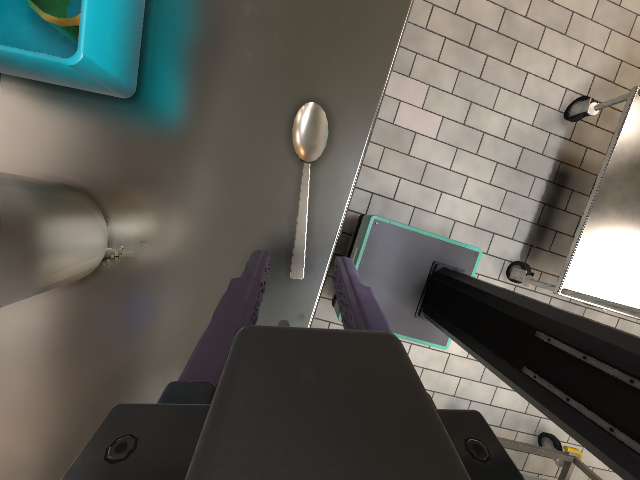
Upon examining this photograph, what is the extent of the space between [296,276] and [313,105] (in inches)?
5.18

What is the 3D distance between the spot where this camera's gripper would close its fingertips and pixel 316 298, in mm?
59

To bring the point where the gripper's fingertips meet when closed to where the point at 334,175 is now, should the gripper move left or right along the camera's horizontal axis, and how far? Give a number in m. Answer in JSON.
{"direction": "right", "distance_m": 0.023}

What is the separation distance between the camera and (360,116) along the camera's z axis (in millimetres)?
204

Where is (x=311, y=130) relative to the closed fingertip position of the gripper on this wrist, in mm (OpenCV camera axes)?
(5, -101, 33)

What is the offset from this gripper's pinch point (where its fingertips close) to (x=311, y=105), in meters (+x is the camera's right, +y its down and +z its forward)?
(0.005, -0.117, 0.026)

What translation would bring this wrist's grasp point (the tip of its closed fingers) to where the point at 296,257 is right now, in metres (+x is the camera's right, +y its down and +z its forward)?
(-0.007, -0.002, 0.041)

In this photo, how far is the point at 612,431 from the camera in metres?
0.37

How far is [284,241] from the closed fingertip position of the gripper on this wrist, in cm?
4.7

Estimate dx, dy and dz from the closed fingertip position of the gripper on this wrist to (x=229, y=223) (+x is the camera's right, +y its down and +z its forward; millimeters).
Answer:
(-59, -29, 36)

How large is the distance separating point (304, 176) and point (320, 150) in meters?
0.02

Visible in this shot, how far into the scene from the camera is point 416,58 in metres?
1.08

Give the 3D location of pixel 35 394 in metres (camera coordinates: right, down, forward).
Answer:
(-0.223, 0.121, 0.203)

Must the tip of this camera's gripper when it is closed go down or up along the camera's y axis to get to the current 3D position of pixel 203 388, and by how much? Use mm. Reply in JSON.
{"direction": "down", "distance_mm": 22}

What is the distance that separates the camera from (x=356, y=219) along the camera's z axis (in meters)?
1.12

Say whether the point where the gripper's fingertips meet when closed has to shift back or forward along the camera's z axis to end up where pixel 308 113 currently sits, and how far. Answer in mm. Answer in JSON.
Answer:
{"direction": "forward", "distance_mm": 29}

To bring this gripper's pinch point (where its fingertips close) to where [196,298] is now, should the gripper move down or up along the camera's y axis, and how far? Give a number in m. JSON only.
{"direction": "down", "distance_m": 0.030}

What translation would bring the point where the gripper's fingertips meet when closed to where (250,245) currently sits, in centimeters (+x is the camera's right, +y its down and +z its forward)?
(-4.4, -1.2, 3.9)

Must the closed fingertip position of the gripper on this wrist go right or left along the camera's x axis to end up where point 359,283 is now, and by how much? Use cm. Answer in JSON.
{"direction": "right", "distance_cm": 3.2}
